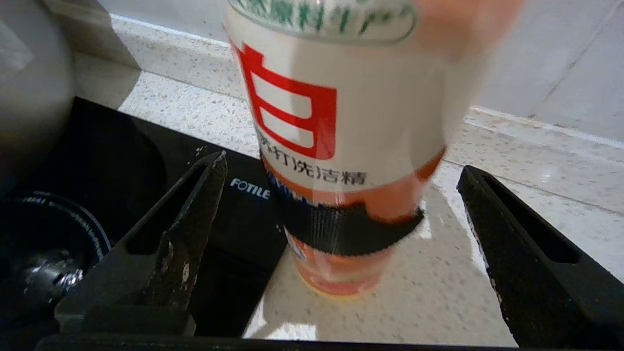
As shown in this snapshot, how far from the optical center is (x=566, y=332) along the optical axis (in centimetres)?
6.5

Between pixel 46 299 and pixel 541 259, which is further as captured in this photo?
pixel 46 299

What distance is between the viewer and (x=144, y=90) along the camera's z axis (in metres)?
0.29

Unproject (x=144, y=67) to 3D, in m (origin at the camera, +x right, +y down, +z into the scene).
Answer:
(-0.165, -0.110, 0.307)

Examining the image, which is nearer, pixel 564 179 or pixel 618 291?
pixel 618 291

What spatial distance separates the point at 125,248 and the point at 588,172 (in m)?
0.27

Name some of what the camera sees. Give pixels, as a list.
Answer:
- detergent bottle (341, 146)

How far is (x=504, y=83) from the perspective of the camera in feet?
0.67

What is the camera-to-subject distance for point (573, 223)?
0.20m

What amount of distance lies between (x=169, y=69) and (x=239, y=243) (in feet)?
0.63

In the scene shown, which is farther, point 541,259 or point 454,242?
point 454,242

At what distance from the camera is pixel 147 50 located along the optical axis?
0.29m

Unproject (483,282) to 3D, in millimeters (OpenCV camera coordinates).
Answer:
(101, 61, 185)

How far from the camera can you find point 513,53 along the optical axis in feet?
0.62

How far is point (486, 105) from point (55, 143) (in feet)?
1.08

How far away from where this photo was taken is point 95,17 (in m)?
0.29

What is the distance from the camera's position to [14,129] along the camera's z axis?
0.21 meters

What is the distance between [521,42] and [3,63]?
1.013ft
